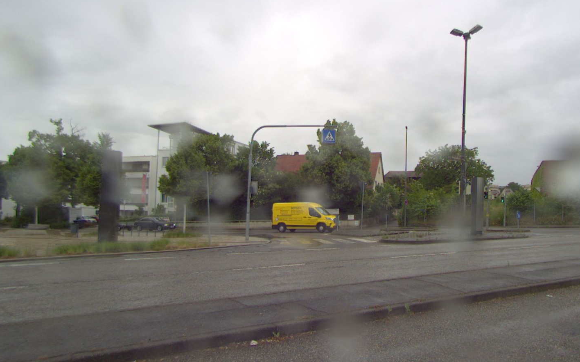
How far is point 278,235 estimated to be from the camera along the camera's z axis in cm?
3475

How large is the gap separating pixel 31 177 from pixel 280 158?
41901 mm

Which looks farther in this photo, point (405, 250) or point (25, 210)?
point (25, 210)

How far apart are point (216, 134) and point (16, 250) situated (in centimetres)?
4204

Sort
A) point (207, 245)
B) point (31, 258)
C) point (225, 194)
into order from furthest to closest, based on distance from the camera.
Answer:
point (225, 194)
point (207, 245)
point (31, 258)

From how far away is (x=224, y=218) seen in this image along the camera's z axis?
4989cm

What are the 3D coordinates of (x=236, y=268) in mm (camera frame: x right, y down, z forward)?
(-1190, 1874, 8962)

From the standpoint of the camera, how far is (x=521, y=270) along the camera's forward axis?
787 cm

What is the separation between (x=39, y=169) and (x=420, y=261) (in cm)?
3612

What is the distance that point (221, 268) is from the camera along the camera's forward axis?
356 inches

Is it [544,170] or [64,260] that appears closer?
[64,260]

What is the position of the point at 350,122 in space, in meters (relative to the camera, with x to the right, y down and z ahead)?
(6.56, -6.14, 43.84)

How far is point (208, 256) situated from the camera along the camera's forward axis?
11257 millimetres

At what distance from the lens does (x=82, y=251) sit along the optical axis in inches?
481

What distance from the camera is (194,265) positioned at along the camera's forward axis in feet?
31.0

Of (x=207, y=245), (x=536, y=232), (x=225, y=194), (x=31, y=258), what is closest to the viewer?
(x=31, y=258)

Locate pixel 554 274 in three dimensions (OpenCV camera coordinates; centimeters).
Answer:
(514, 175, 765)

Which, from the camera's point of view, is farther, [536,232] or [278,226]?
[278,226]

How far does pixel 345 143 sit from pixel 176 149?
2037 cm

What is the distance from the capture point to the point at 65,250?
471 inches

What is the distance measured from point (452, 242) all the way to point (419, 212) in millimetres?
27745

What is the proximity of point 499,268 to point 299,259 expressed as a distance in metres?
4.75

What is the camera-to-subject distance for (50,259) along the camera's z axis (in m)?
10.5
